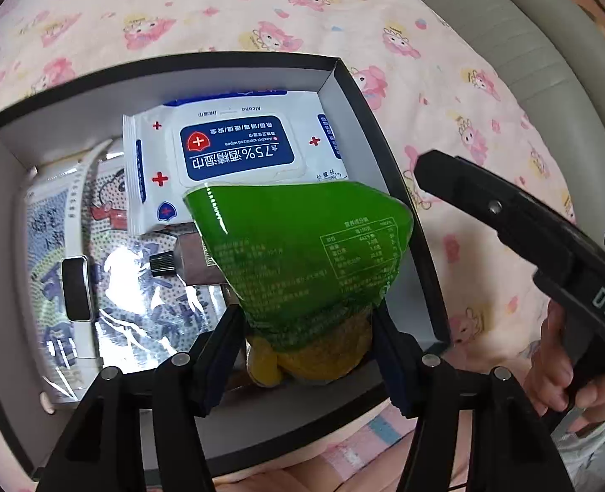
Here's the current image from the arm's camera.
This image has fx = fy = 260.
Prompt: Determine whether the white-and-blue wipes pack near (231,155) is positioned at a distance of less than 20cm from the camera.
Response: Yes

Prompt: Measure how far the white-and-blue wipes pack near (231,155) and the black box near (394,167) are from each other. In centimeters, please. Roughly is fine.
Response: 11

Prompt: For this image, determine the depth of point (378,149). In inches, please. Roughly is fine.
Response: 7

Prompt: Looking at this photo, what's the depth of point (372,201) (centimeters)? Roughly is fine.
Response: 12

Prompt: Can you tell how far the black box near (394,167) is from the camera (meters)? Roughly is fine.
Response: 0.16

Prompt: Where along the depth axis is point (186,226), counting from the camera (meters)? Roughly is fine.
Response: 0.16

